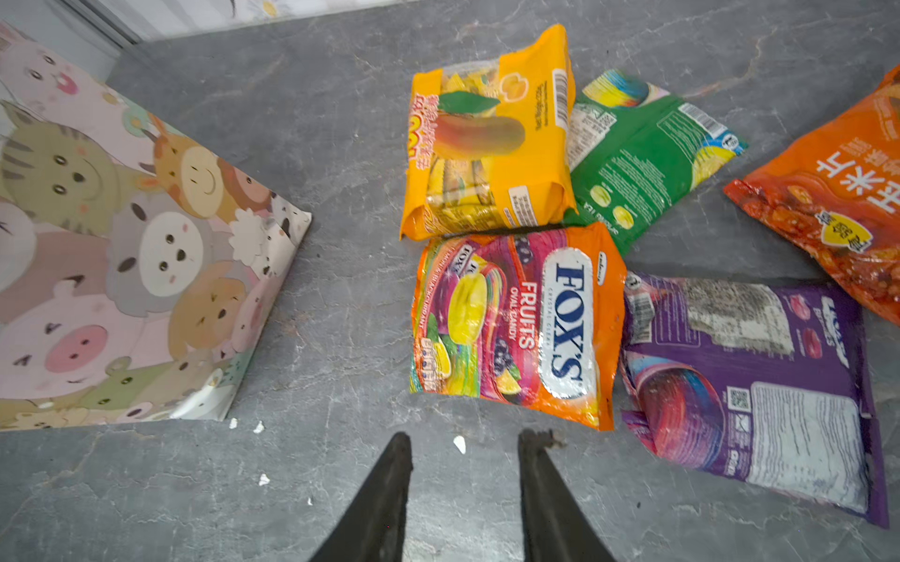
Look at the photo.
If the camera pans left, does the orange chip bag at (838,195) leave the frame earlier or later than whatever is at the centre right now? Earlier
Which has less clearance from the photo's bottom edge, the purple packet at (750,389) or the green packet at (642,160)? The purple packet
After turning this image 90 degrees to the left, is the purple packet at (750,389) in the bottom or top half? Top
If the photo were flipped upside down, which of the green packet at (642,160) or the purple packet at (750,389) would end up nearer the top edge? The purple packet
